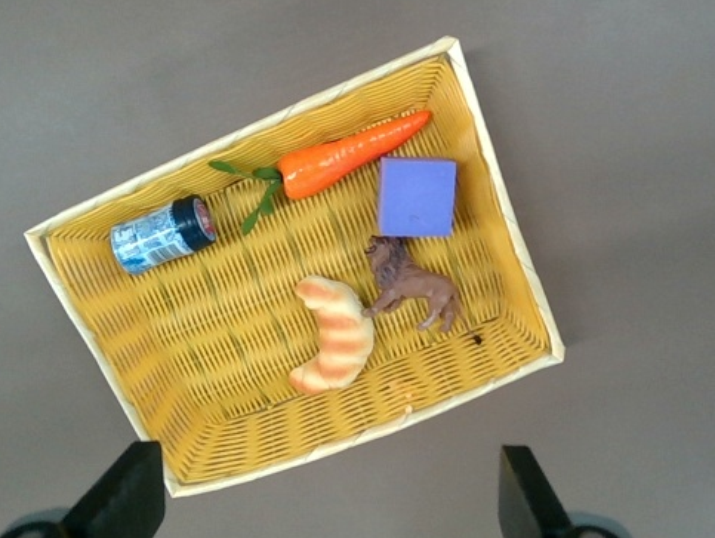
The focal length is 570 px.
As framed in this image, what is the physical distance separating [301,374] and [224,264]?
12.8 cm

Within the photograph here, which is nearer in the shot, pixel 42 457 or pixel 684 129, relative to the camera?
pixel 684 129

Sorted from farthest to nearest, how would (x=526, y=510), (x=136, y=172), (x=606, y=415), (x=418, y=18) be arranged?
(x=606, y=415) > (x=136, y=172) > (x=418, y=18) > (x=526, y=510)

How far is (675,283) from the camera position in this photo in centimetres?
54.0

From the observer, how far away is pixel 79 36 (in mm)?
506

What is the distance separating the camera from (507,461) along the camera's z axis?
0.139 m

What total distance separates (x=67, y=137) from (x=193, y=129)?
0.117m

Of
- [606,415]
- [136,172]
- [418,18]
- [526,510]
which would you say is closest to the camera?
[526,510]

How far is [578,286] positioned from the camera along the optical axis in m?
0.545

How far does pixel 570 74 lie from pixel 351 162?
0.212 m

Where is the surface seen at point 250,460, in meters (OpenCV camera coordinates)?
(-0.100, 0.180, 0.549)

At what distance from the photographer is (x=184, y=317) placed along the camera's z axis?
22.13 inches

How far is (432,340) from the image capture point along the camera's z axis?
1.831 ft

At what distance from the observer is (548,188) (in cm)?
52.4

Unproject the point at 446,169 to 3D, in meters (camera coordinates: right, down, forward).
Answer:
(0.072, -0.081, 0.463)

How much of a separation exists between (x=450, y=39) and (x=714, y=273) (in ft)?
1.119

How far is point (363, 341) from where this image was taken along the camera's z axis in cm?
52.9

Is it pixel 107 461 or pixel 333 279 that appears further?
pixel 107 461

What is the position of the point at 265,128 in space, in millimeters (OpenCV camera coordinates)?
(-73, -113, 457)

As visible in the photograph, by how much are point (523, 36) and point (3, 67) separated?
0.466m

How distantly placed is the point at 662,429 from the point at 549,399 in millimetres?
121

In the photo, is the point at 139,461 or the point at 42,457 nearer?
the point at 139,461

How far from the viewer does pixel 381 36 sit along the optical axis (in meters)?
0.498
